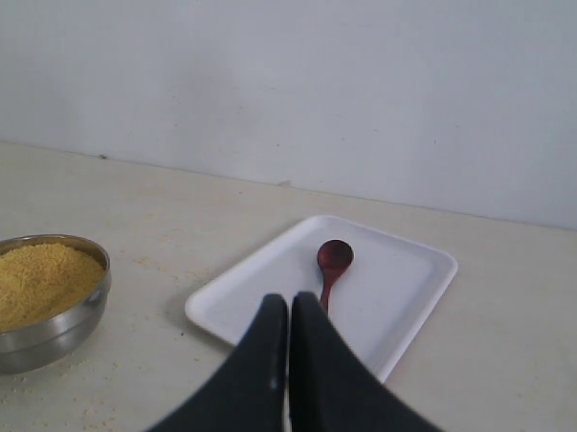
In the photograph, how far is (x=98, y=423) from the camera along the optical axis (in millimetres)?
347

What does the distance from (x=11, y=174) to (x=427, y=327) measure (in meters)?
0.654

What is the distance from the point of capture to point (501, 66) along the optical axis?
0.551 metres

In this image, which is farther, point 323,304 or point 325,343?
point 323,304

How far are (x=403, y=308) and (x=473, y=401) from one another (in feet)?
0.376

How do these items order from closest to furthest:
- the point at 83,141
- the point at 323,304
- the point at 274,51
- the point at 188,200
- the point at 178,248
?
the point at 323,304 → the point at 178,248 → the point at 274,51 → the point at 188,200 → the point at 83,141

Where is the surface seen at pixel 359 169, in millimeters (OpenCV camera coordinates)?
(102, -67, 676)

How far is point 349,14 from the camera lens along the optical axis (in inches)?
22.61

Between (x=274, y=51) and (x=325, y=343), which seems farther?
(x=274, y=51)

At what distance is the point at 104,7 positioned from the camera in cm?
66.9

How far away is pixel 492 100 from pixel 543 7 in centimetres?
11.2

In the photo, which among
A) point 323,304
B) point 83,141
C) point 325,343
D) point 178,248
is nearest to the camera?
point 325,343

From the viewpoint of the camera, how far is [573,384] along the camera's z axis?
0.390 meters

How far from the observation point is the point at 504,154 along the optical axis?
0.602m

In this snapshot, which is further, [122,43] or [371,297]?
[122,43]

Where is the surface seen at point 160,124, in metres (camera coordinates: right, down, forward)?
(-0.202, -0.144, 0.742)

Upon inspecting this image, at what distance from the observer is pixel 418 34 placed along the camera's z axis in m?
0.562

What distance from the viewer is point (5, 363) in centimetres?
34.8

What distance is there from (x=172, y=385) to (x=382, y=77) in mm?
437

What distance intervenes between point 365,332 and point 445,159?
300 millimetres

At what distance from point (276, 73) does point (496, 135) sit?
0.979 ft

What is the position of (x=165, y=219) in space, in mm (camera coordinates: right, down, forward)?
(-162, 4, 623)

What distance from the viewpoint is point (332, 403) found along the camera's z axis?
7.1 cm
